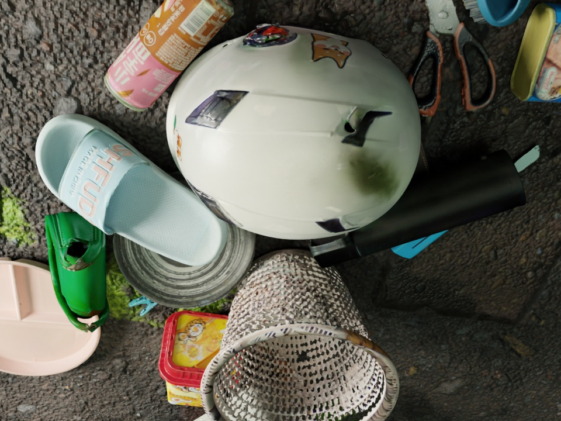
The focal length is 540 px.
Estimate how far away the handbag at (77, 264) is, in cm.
66.6
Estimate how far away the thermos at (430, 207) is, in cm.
62.5
